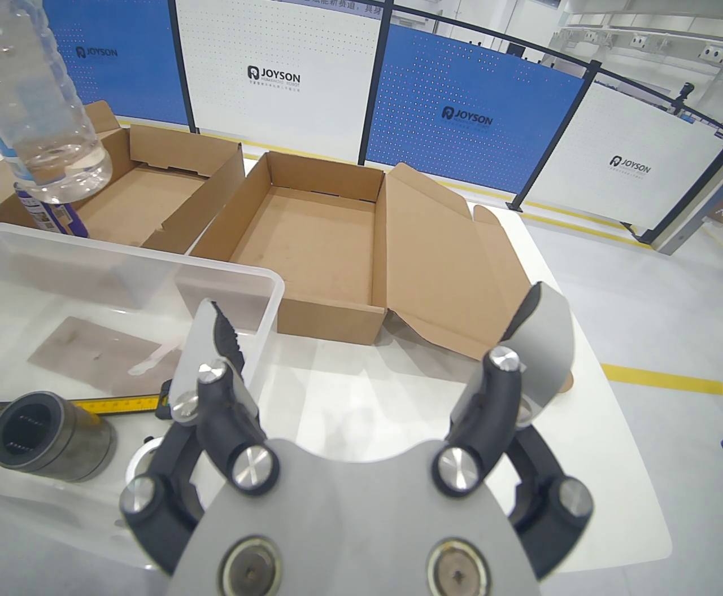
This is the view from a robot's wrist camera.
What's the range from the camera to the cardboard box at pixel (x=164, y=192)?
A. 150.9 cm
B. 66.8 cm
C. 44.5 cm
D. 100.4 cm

C.

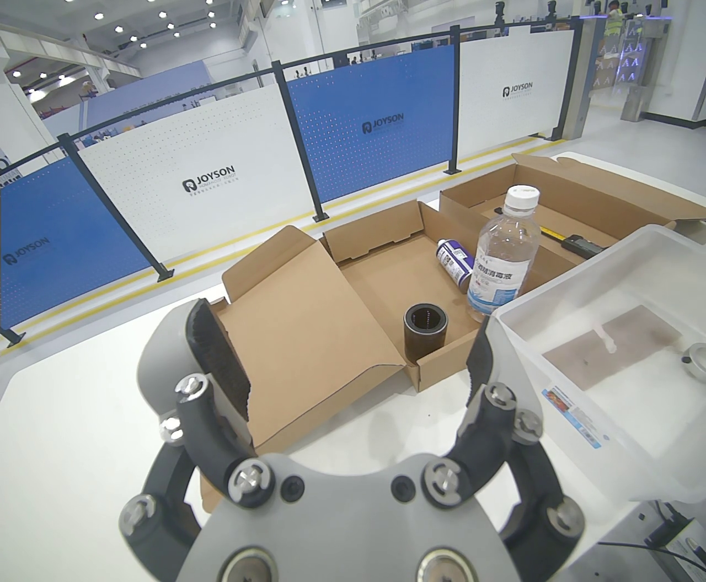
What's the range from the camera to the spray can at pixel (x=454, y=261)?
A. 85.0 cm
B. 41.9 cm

B.

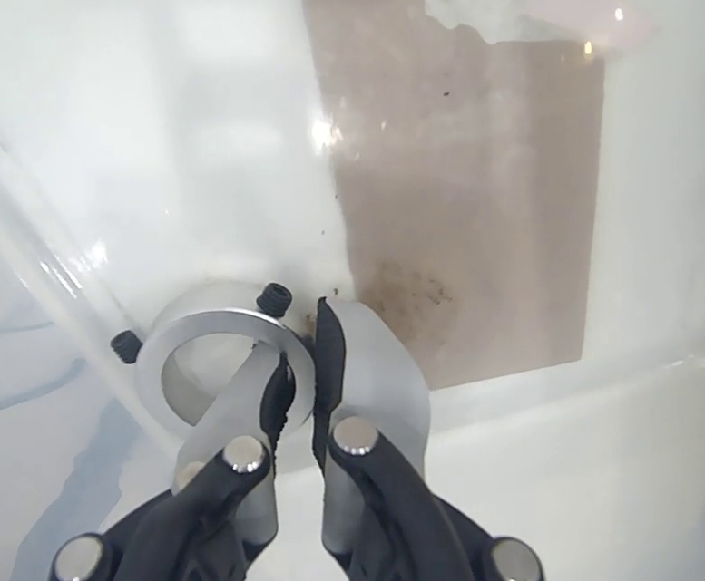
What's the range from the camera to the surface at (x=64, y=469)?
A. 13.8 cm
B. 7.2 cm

A.

